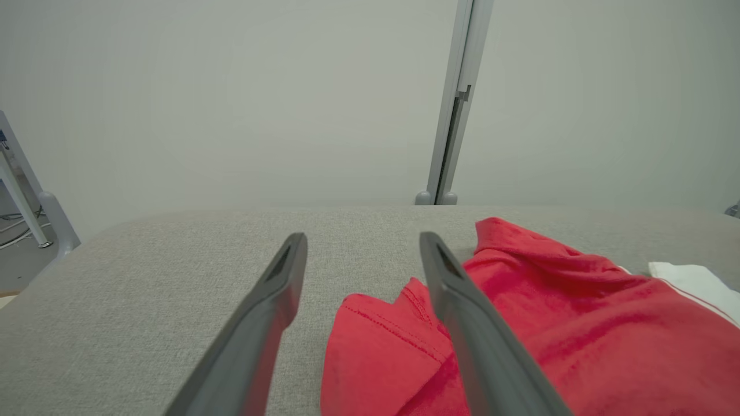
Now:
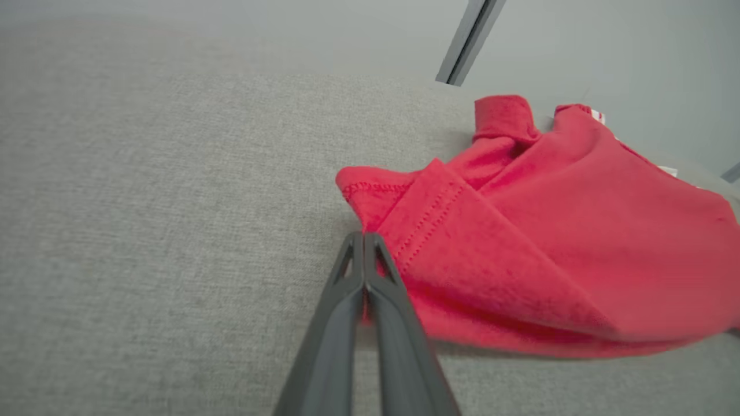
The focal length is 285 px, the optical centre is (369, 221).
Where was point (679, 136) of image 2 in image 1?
[676, 178]
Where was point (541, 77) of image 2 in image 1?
[519, 165]
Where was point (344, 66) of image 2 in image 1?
[342, 220]
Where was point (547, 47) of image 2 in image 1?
[515, 142]
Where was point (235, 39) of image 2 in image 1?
[255, 219]
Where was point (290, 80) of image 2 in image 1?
hidden
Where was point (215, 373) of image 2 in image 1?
out of view
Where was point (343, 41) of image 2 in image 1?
[342, 178]
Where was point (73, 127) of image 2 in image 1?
[141, 339]
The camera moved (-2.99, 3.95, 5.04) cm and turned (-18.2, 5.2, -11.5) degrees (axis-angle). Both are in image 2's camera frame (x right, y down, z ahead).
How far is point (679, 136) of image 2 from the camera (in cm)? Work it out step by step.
Match in image 1: (676, 178)
Lens distortion: too large to triangulate
Depth by eye ~ 77.0 cm
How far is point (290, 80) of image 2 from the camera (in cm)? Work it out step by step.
Match in image 1: hidden, so can't triangulate
Depth by eye ~ 24.6 cm
